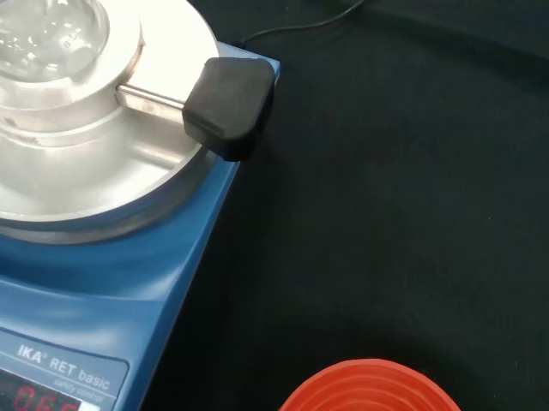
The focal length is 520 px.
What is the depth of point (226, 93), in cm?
20.5
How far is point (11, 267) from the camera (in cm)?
23.4
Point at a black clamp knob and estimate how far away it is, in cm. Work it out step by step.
Location: (230, 106)
Opposite edges: (208, 148), (250, 58)
Apparent size = √((250 − 208)² + (148 − 58)²) = 99 px
True size ≈ 4.0 cm
Depth = focal length × true size ÷ apparent size = 520 × 4.0 ÷ 99 = 21.0 cm
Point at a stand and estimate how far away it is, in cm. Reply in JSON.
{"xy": [369, 390], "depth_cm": 24.0}
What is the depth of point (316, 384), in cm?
23.2
